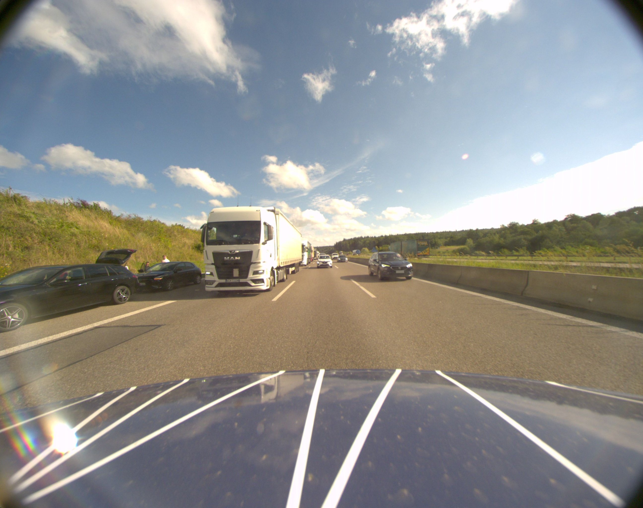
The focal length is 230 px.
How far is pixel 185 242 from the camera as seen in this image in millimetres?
31760

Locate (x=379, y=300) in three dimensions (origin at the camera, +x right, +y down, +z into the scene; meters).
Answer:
(2.04, 1.55, 8.09)

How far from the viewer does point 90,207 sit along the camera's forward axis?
26864mm

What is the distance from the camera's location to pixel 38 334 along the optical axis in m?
5.32

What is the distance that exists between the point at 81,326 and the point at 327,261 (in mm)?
21858

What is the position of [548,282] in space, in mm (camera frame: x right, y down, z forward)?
(6694, 772, 6707)

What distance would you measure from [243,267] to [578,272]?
1107 centimetres

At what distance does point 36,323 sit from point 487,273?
1437cm

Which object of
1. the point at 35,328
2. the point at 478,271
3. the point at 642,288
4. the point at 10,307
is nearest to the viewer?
the point at 642,288

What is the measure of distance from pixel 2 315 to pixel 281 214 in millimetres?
9309

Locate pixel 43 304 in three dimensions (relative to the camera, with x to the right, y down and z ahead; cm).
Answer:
(-711, 123, 576)

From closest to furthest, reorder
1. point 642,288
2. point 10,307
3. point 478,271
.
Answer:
point 642,288, point 10,307, point 478,271

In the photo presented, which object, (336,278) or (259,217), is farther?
(336,278)

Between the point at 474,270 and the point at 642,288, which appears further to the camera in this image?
the point at 474,270

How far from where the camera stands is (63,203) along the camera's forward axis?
21.2 metres

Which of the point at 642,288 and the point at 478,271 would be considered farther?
the point at 478,271

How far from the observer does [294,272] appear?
62.7 ft

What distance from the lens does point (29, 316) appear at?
5.54 metres

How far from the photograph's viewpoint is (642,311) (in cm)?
468

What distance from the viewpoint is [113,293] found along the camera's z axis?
25.5ft

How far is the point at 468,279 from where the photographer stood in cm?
1031

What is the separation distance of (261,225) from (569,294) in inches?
387

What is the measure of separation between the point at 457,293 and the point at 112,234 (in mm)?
28247
